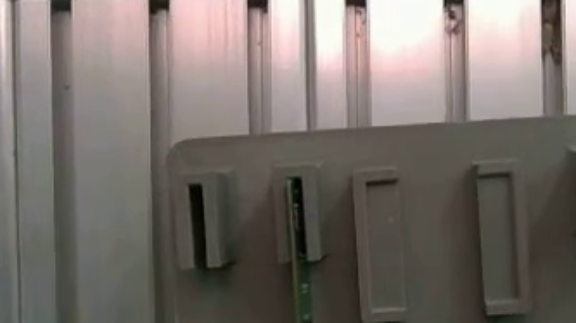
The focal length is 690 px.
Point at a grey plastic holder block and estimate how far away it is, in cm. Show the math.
Position in the image: (500, 189)
Opposite edges: (499, 161), (509, 313)
Size in pixels = √((509 - 499)² + (313 - 161)²) = 152 px
Physical size ≈ 5.7 cm
Distance from the camera = focal length × physical size / size in pixels = 690 × 5.7 / 152 = 25.9 cm
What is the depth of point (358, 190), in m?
0.258
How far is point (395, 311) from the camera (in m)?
0.258
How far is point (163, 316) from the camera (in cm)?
27.6
